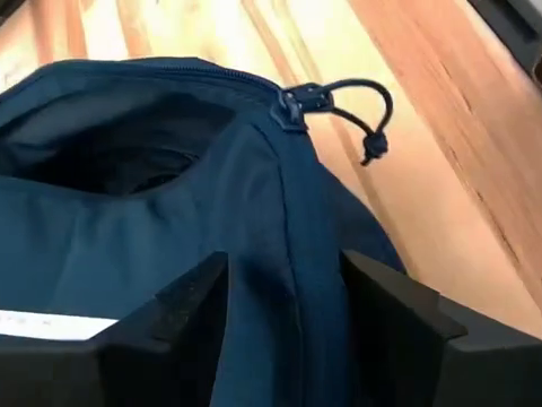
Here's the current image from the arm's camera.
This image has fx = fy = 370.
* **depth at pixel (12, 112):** 7.5 inches.
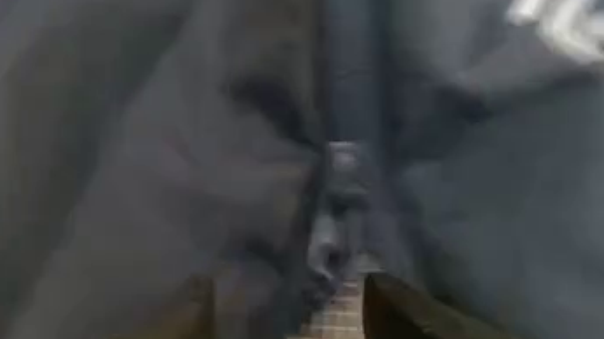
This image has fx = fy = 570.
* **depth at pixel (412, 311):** 3.4 inches.
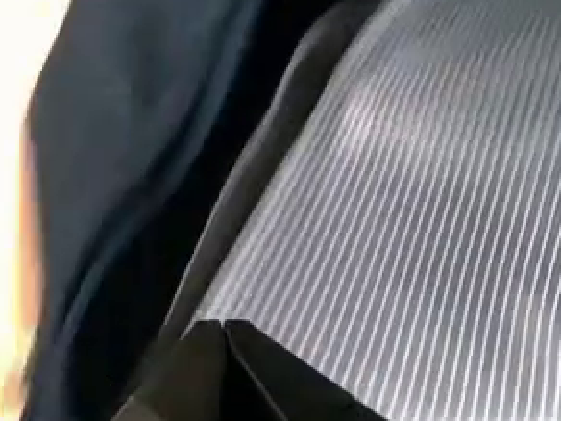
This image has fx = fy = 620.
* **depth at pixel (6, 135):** 9.8 inches.
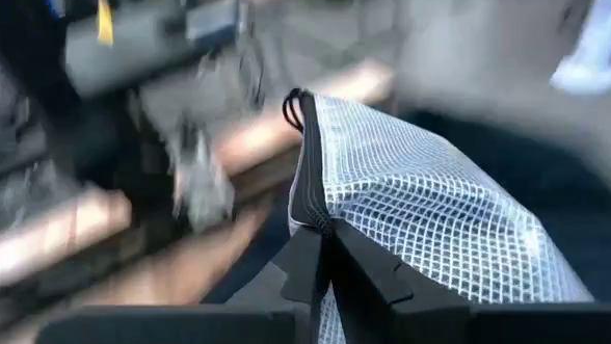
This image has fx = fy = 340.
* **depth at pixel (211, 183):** 18.5 inches.
